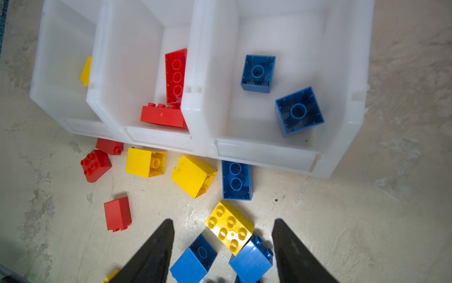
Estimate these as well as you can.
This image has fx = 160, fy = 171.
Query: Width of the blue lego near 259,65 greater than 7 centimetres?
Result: no
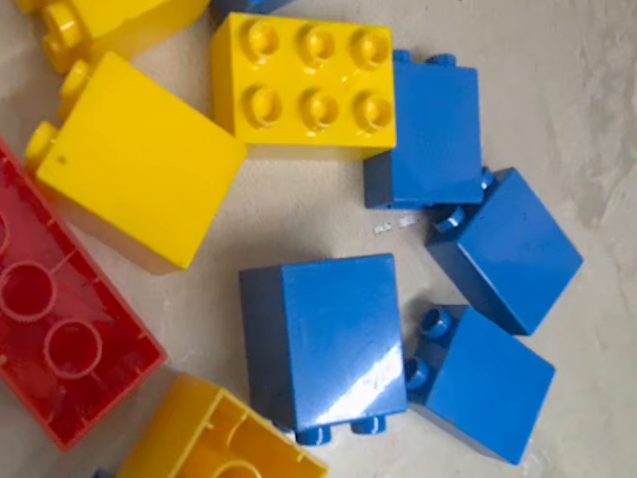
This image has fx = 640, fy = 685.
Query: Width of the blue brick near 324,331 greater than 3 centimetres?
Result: yes
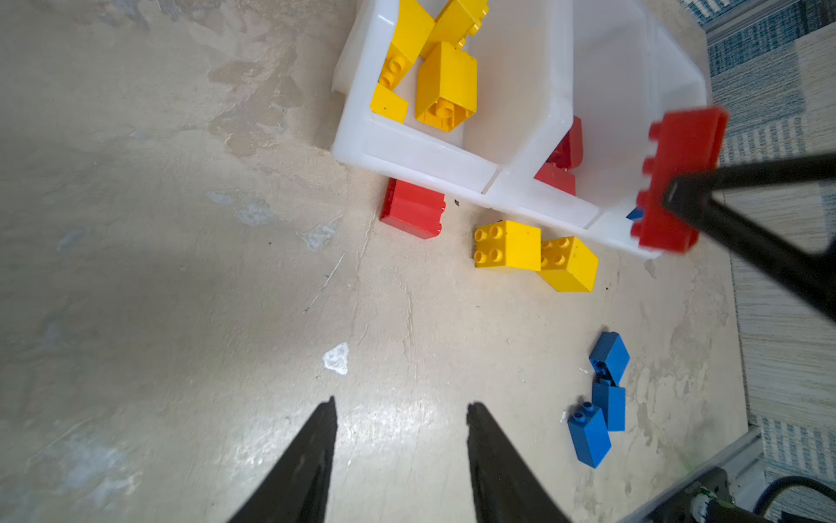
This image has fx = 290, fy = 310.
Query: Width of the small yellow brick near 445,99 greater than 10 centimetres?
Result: no
